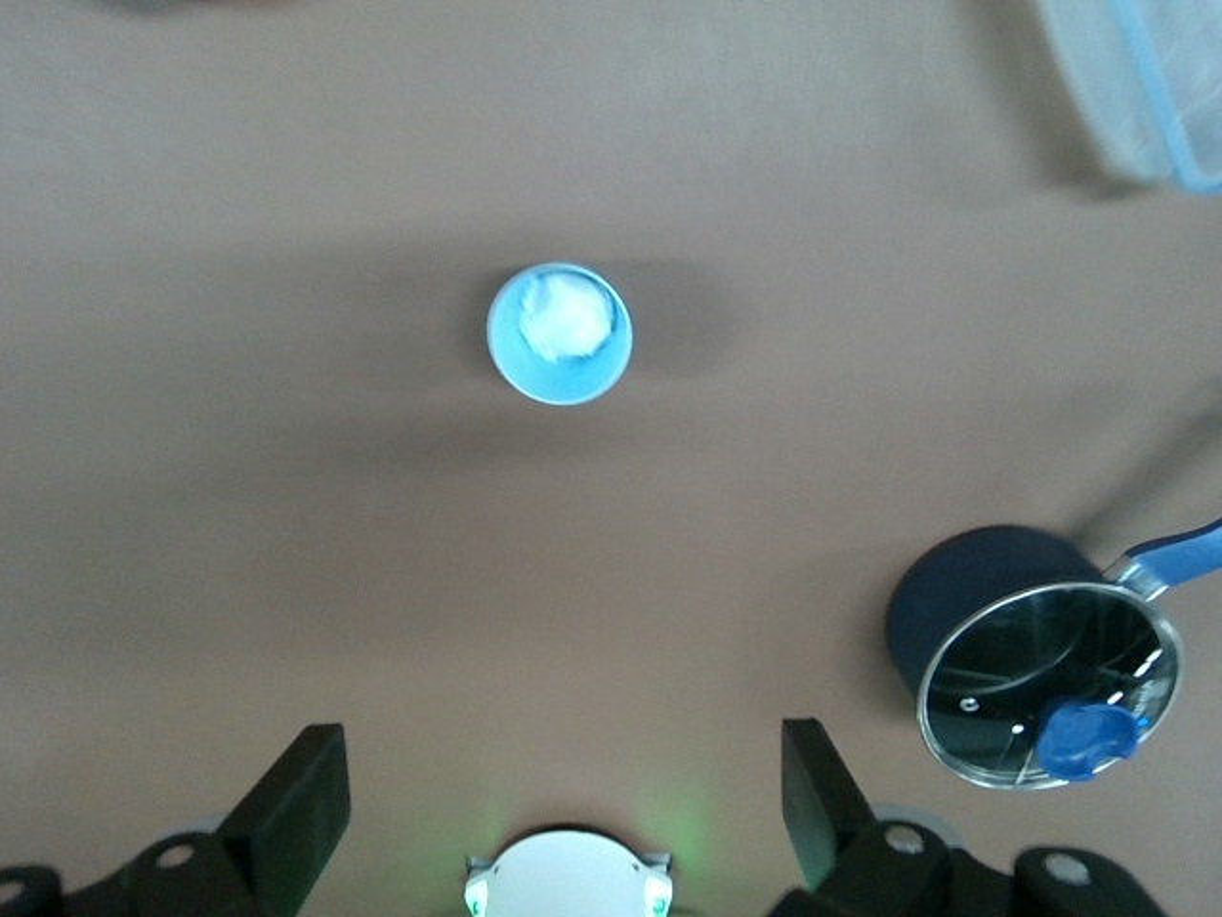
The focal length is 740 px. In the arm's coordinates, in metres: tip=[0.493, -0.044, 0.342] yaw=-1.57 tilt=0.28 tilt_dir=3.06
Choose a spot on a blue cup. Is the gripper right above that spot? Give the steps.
Blue cup: at (558, 319)
Spot straight below the gripper: (603, 374)
Gap right in the image ≈ -0.029 m
Gap up in the image ≈ 0.021 m
Image right, in the arm's axes = (cos(yaw), sin(yaw)) = (cos(-1.57), sin(-1.57)) = (0.001, -1.000)
Image up, in the arm's axes = (-sin(yaw), cos(yaw)) = (1.000, 0.001)
Move = gap right · image right + gap up · image up = -0.029 · (0.001, -1.000) + 0.021 · (1.000, 0.001) = (0.021, 0.029) m
Goal = tip + move = (0.493, -0.044) + (0.021, 0.029) = (0.514, -0.015) m
Length of the move = √(0.021² + 0.029²) = 0.036 m
Lined up (within 0.02 m)? 0.036 ≥ 0.02, so no
